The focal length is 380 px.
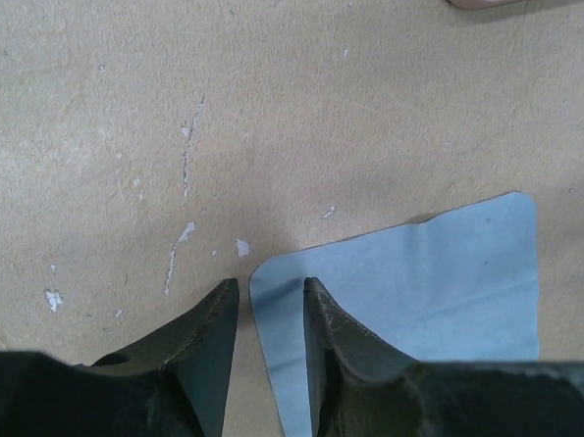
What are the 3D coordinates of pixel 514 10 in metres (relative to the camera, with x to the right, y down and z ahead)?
(0.087, -0.081, 0.148)

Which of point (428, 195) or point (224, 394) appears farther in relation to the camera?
point (428, 195)

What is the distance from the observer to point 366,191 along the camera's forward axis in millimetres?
154

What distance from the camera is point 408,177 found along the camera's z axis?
0.513ft

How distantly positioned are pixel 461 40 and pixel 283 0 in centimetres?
7.1

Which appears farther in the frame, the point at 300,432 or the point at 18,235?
the point at 300,432

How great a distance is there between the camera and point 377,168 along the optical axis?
0.153 m

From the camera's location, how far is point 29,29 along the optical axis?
0.382 ft

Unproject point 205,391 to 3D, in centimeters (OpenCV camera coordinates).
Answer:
(-1.9, 3.9, 8.5)

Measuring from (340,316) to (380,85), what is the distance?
0.296ft

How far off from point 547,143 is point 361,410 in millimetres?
167

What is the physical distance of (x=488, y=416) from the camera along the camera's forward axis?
30mm

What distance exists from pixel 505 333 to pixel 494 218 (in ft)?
0.207

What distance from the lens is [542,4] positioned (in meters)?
0.150

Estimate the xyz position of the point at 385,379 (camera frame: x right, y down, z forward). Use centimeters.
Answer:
(1.0, 1.8, 4.2)

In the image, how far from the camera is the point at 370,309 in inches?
6.64

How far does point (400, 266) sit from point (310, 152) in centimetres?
6.5

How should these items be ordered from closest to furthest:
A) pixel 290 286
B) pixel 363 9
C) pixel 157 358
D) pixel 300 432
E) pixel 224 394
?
pixel 157 358 → pixel 224 394 → pixel 363 9 → pixel 290 286 → pixel 300 432

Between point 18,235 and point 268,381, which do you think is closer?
point 18,235

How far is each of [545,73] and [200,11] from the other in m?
0.139

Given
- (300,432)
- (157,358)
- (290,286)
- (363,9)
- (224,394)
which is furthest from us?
(300,432)

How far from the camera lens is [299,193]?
5.84 inches

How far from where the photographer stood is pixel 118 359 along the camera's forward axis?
7.1 centimetres
